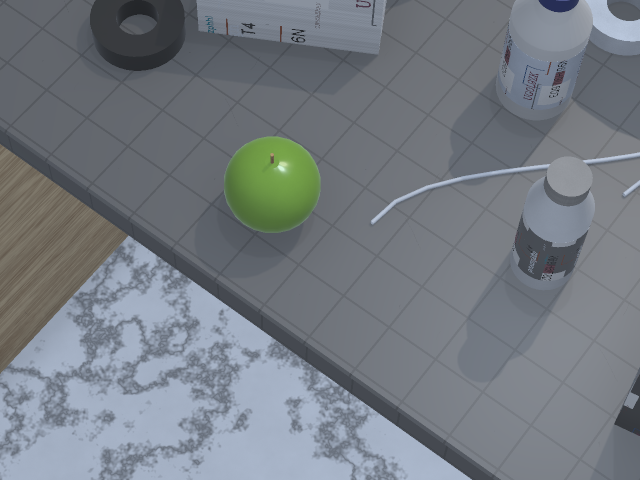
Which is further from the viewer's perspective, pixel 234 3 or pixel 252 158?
pixel 234 3

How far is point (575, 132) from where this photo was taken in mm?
1208

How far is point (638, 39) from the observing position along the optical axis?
1.225m

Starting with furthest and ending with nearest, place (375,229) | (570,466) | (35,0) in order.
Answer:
1. (35,0)
2. (375,229)
3. (570,466)

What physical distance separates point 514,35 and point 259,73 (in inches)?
7.92

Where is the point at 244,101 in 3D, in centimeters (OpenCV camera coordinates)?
(-5.7, -10.4, 121.3)

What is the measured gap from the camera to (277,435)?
6.289 feet

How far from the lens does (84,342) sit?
1.966 m

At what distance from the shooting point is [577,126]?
1.210 m

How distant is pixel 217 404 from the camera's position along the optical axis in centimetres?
193.3

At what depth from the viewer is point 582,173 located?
1.050 m

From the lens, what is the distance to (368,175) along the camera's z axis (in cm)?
118.6

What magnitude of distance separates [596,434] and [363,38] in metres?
0.345

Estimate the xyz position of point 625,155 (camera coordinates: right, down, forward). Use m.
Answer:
(0.226, -0.062, 1.196)

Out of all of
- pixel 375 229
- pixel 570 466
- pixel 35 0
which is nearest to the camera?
pixel 570 466

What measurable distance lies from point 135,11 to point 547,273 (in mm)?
379

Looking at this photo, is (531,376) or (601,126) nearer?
(531,376)

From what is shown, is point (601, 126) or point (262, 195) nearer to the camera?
point (262, 195)

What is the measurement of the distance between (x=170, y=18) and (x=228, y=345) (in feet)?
2.632

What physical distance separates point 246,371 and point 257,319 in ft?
2.672

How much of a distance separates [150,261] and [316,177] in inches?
35.99

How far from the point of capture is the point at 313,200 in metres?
1.131

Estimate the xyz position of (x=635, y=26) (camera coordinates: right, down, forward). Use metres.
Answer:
(0.240, -0.162, 1.230)
